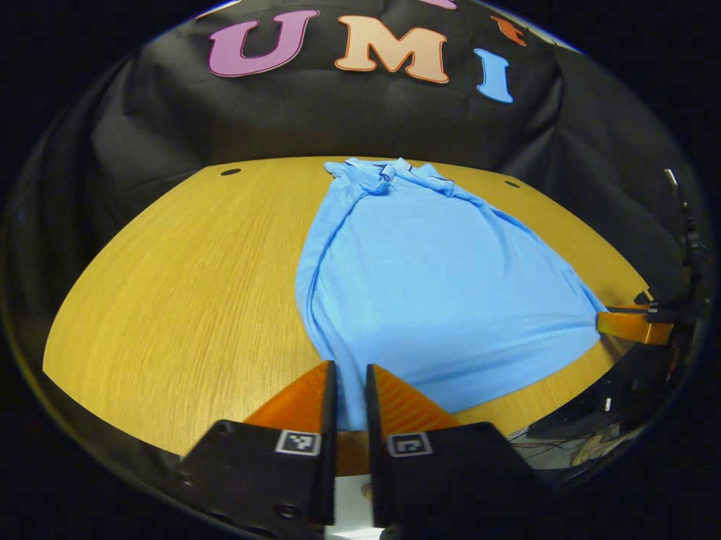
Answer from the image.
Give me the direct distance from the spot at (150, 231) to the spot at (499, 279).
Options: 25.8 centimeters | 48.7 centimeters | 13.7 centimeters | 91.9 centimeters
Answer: 48.7 centimeters
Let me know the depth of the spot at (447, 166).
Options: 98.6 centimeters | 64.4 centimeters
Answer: 64.4 centimeters
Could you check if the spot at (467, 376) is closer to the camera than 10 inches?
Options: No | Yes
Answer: Yes
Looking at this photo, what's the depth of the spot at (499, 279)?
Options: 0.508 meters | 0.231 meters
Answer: 0.231 meters
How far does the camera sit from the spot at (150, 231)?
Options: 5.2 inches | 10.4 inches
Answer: 10.4 inches
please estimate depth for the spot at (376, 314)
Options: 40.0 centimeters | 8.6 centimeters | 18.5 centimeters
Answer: 18.5 centimeters
